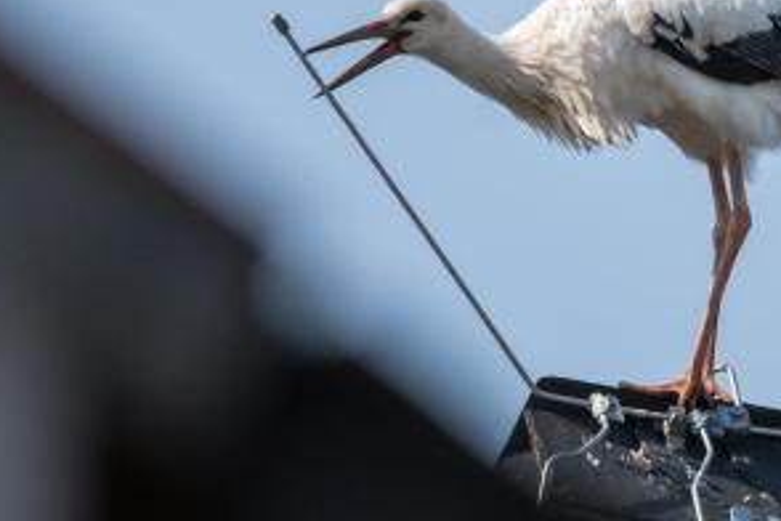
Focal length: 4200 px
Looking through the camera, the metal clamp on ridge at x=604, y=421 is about 4.8 metres away.
